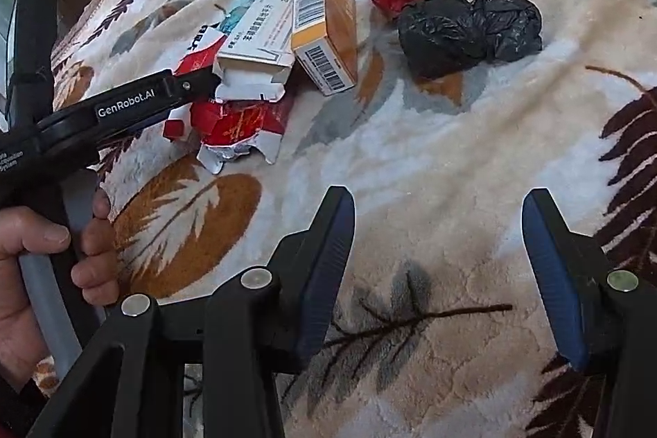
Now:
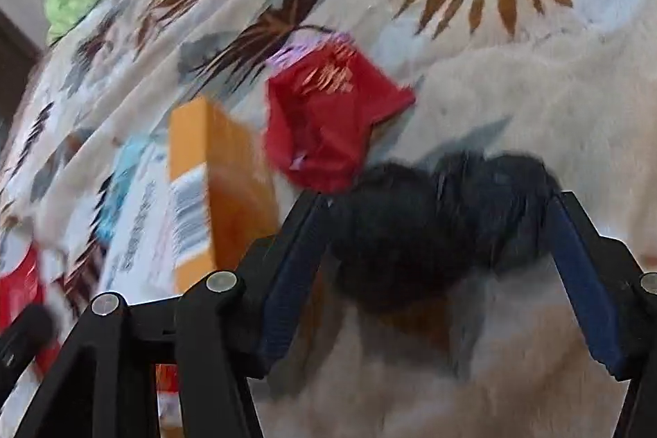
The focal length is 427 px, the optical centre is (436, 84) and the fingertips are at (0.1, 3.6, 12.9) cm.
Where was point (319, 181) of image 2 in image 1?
out of view
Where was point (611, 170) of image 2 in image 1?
[571, 14]
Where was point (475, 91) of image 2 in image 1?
out of view
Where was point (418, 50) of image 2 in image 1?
out of view
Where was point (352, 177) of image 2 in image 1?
out of view
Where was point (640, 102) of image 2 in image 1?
out of view
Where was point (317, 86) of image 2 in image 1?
out of view
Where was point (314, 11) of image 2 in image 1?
out of view
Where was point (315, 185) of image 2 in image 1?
out of view
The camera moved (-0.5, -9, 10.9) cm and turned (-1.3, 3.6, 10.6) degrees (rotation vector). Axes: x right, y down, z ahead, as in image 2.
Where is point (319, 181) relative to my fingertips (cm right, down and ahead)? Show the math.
Same point in image 1: out of view, so can't triangulate
Depth ≈ 15.4 cm
Right of the camera ≈ -4.4 cm
Down from the camera ≈ 3.6 cm
From the fingertips = (right, down, depth) - fingertips = (-4.4, 3.6, 15.4) - (0.1, 3.6, 12.9) = (-4.5, 0.0, 2.5) cm
Between the fingers? no
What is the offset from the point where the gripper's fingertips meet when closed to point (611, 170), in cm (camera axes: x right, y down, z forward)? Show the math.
Same point in image 1: (571, 14)
Lens distortion: large, but it has little effect on this depth
Without the rotation = (571, 14) rotated by (1.3, -3.6, -10.6) degrees = (527, -16)
Parallax in y = -16 - 170 = -186 px
Pixels from centre = -16 - 84 = -100 px
Depth = (focal length · move down - pixels from centre · move ahead) / parallax = (427 · (-9) - (-100) · 10.9) / (-186) = (-3843 - (-1090)) / (-186) = -2753 / (-186) = 14.8 cm
Right of the camera ≈ 6.5 cm
Down from the camera ≈ 3.2 cm
From the fingertips = (right, down, depth) - fingertips = (6.5, 3.2, 14.8) - (0.1, 3.6, 12.9) = (6.4, -0.4, 1.9) cm
Between the fingers? no
